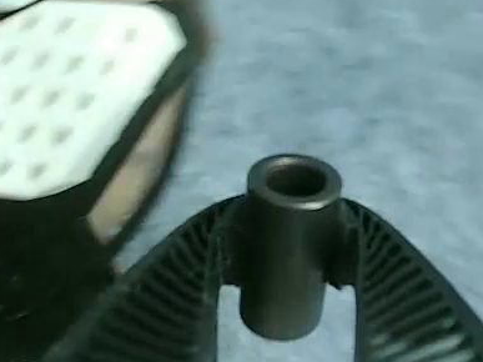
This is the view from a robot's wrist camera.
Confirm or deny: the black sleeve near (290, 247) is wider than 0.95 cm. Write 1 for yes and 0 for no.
1
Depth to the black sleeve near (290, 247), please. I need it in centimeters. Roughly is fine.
11 cm
